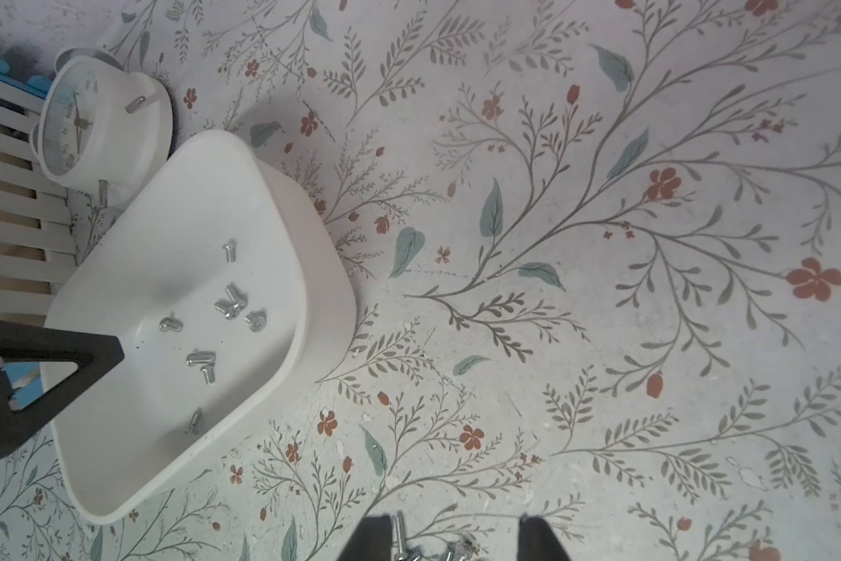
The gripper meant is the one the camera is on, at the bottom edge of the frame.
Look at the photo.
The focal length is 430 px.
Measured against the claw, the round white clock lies left.
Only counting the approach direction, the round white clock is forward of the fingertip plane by 0.29 metres.
